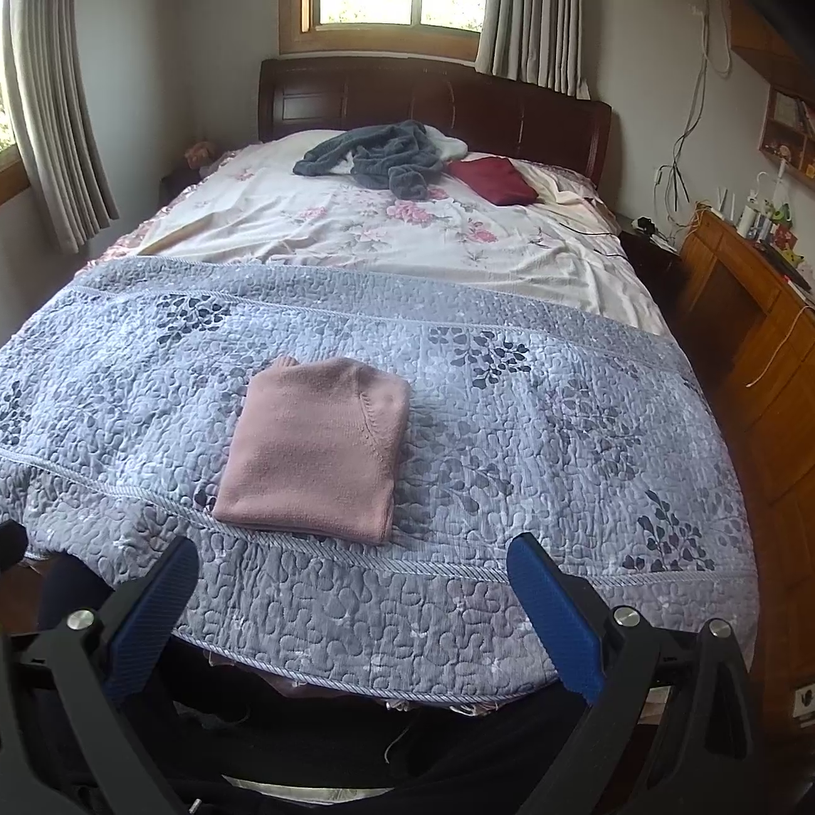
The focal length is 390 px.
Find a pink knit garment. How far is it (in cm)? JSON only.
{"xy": [318, 454], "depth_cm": 48.3}
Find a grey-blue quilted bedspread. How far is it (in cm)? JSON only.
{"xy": [540, 439], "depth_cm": 53.7}
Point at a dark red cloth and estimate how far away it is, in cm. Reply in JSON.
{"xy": [493, 178], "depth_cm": 121.1}
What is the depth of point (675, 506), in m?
0.442
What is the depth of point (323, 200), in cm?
111.8
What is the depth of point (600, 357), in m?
0.654
